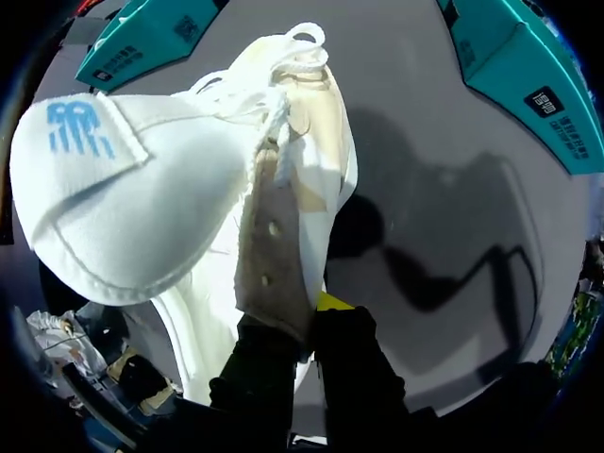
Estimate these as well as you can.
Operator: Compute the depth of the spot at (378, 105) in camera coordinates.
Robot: ~16.8 cm.
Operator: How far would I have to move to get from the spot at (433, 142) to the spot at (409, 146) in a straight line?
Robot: ~3.0 cm.
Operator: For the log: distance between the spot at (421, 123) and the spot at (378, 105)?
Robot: ~4.8 cm.
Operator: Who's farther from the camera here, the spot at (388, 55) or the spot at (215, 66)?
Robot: The spot at (215, 66).
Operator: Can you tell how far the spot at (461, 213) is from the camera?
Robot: ~15.9 cm.
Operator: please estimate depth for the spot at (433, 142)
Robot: ~16.1 cm.
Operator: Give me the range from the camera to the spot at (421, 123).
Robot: ~16.1 cm.
